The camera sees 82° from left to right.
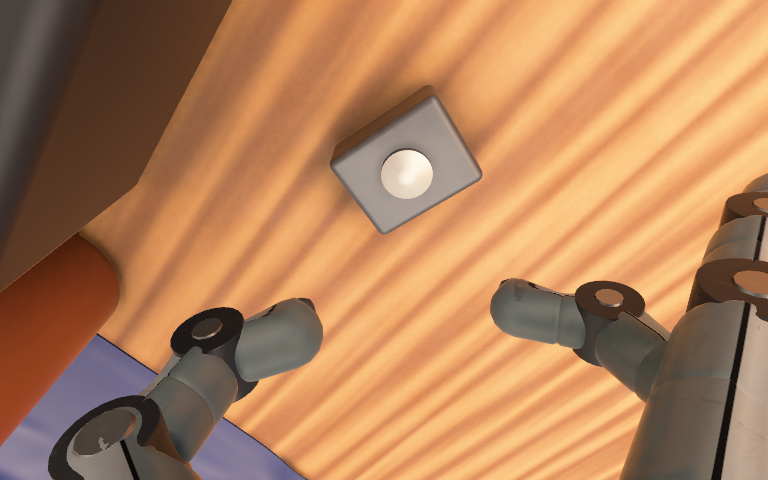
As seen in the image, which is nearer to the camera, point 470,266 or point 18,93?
point 18,93

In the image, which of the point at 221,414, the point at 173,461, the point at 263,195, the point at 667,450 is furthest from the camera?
the point at 263,195

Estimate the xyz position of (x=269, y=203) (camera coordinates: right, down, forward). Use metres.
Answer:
(-0.054, -0.017, 0.209)

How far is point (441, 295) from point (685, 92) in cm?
14.0

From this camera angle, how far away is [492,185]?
0.666 feet

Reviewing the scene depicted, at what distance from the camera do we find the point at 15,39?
82 millimetres

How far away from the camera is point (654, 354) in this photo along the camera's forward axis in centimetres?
8.0

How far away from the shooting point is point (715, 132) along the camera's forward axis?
190 millimetres

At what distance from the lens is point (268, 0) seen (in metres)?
0.17

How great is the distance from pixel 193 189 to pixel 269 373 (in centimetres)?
13.2

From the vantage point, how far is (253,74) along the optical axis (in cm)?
18.0

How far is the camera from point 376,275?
0.23m

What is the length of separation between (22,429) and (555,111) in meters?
0.37

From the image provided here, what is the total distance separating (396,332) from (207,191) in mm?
123

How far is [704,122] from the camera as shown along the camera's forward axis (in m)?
0.19

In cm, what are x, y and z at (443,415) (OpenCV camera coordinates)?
(3.8, 11.1, 28.0)

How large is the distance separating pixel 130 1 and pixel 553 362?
0.833ft

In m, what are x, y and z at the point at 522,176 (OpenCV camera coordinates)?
(0.063, -0.029, 0.201)

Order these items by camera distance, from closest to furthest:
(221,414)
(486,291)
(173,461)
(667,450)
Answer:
(667,450) → (173,461) → (221,414) → (486,291)

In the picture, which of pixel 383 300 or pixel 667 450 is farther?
pixel 383 300

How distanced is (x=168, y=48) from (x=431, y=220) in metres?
0.13

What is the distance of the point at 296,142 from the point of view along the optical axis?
0.636 ft

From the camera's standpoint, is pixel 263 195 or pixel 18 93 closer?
pixel 18 93
